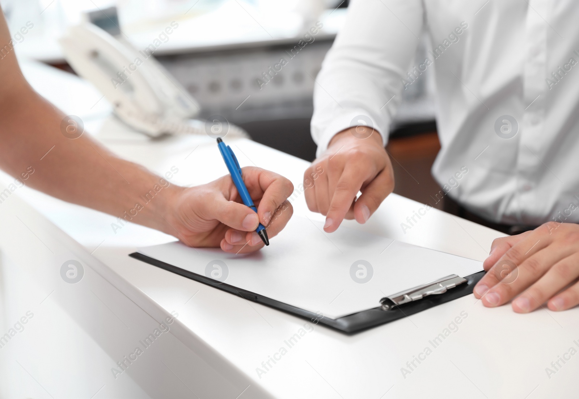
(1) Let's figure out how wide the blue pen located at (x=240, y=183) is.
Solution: 0.9 cm.
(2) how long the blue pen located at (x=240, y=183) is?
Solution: 13.2 cm.
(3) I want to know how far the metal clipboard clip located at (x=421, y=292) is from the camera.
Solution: 73.9 cm.
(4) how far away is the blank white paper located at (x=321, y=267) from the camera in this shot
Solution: 79.2 cm.
